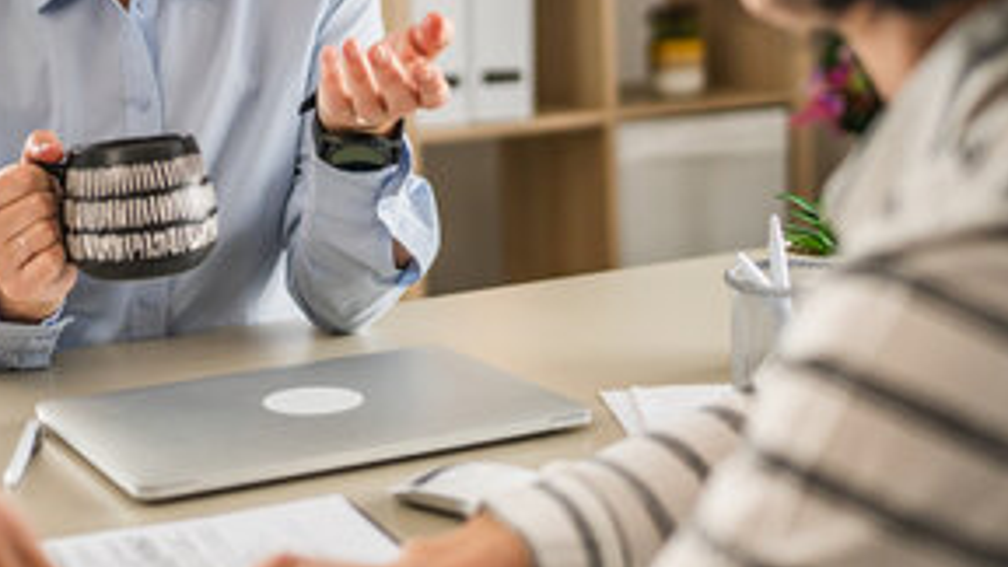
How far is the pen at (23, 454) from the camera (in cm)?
102.4
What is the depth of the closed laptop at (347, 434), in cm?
104.1
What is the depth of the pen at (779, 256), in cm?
108.0
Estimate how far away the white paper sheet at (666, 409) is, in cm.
108.0
